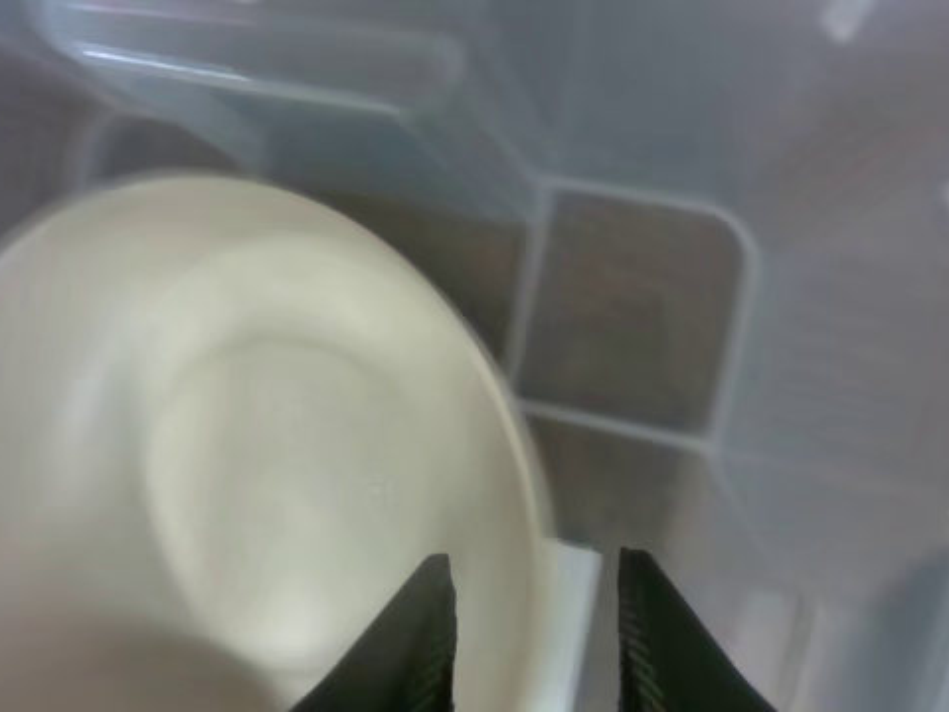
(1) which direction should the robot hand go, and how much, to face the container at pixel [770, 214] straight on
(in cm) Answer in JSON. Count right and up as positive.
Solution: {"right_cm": 7.9, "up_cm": 2.7}
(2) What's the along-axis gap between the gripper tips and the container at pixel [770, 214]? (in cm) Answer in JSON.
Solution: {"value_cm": 13.3}
